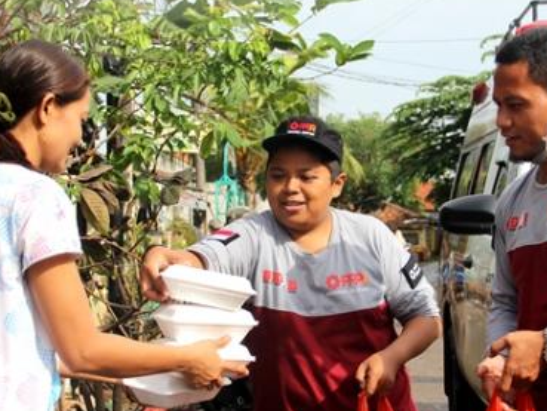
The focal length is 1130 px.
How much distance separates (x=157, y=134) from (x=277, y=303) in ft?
2.85

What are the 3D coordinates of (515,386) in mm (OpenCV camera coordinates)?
(602, 450, 2768)

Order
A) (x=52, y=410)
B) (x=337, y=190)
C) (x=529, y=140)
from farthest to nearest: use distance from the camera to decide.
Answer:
(x=337, y=190), (x=529, y=140), (x=52, y=410)

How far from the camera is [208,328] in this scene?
9.16 feet

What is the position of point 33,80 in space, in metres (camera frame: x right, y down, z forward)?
(-0.52, -0.27, 2.46)

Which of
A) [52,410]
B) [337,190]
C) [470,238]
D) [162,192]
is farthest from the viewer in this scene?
[470,238]

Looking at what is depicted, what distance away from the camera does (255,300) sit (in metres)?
3.38

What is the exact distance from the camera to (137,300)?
4.18 metres

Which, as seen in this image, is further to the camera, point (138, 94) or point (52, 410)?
point (138, 94)

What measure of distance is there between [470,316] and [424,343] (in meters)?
3.20

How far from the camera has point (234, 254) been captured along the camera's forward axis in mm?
3364

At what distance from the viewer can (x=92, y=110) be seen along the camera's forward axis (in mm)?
3689

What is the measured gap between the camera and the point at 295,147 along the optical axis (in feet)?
11.1

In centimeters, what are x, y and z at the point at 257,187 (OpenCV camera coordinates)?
(-45, -50, 3168)

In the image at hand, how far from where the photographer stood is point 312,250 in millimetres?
3407

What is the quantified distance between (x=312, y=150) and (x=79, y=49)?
0.86 m

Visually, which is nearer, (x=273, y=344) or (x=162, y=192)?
(x=273, y=344)

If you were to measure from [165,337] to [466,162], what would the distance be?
552 cm

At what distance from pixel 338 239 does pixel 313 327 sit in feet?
0.93

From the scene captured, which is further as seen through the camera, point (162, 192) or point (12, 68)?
point (162, 192)

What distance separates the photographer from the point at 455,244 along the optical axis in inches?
285

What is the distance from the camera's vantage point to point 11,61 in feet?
8.19

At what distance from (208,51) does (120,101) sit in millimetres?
394
